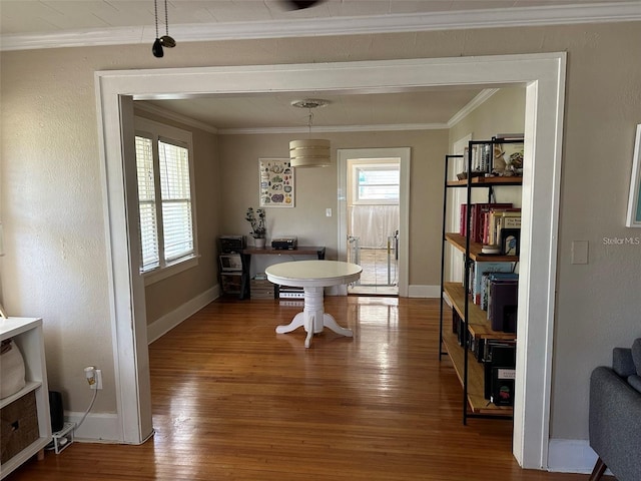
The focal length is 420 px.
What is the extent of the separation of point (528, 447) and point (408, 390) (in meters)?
0.99

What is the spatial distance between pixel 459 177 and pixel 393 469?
1818 millimetres

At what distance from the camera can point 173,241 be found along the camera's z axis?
15.0 ft

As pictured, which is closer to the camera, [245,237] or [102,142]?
[102,142]

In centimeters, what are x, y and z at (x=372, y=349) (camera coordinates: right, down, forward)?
(47, 100, 382)

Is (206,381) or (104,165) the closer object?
(104,165)

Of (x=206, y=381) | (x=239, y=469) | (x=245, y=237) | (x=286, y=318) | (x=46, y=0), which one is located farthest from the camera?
(x=245, y=237)

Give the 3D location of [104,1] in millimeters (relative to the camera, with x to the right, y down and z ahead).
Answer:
(-955, -1057, 1842)

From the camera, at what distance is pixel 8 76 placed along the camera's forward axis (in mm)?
2271

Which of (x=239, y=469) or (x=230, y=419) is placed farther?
(x=230, y=419)

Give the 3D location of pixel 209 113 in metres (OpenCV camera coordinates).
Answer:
(-1.22, -1.40, 4.60)

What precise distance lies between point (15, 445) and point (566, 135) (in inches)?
124

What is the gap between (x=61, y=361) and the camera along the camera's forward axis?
2.45 m

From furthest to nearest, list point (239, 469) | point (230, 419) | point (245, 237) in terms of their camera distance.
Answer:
1. point (245, 237)
2. point (230, 419)
3. point (239, 469)

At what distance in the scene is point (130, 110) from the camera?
227cm

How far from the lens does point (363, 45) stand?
2.04m

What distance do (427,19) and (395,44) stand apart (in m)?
0.18

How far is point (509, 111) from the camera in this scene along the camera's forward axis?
121 inches

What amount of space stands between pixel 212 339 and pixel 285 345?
768 mm

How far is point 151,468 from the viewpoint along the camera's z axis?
221 cm

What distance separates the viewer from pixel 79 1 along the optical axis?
6.04 feet

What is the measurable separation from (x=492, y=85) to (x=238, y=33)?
1.27 meters

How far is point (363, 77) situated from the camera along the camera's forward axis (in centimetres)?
204
